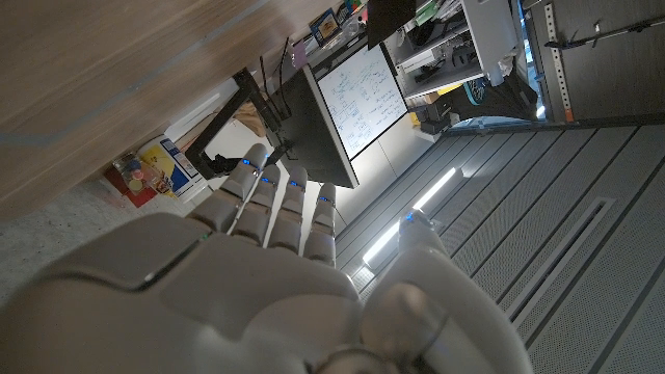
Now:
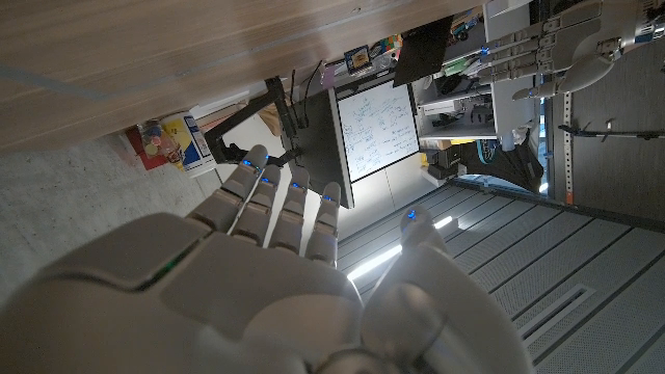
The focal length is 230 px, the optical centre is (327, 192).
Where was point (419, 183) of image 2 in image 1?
[415, 144]
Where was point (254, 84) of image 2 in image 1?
[222, 85]
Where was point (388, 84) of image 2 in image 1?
[361, 51]
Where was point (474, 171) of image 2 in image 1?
[467, 116]
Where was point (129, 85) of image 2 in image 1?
[76, 117]
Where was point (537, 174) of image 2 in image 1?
[531, 100]
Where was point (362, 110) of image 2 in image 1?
[341, 86]
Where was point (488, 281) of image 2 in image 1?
[506, 220]
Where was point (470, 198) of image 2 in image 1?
[468, 145]
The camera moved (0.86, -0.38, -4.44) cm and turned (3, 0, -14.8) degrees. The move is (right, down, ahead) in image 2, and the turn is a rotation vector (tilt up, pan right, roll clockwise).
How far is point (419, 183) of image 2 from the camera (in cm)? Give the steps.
Same point in image 1: (415, 144)
Lens distortion: small
With the camera's turn undone = (415, 144) rotated by (-3, 0, 14.8) degrees = (422, 180)
Shift in x = 422 - 419 = 3 px, too small to triangulate
Estimated depth ≈ 302.5 cm
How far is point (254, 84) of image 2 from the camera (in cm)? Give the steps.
Same point in image 1: (222, 85)
Lens distortion: small, but non-square pixels can throw off triangulation
Estimated depth ≈ 64.7 cm
